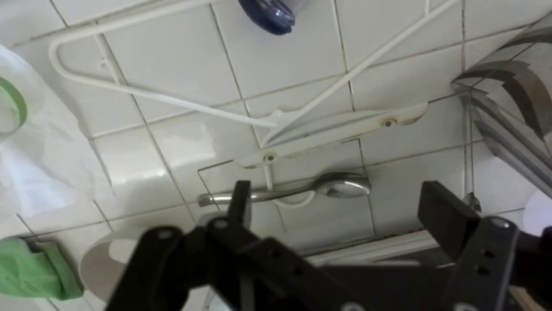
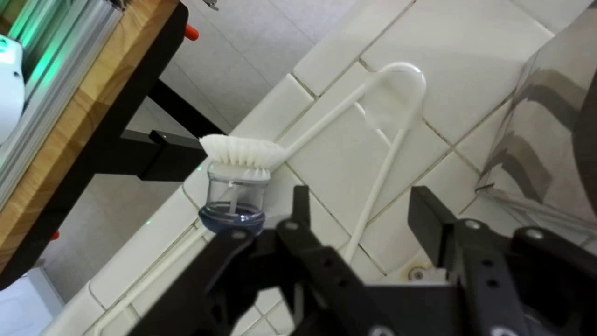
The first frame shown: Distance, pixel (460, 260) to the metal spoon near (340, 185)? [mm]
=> Roughly 266 mm.
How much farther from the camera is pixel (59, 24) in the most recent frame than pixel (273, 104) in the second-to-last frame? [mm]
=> 128 mm.
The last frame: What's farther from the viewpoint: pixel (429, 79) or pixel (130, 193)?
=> Pixel (130, 193).
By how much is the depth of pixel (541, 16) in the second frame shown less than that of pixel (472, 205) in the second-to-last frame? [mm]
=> 122 mm.
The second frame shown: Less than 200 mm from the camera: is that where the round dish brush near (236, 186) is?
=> No.
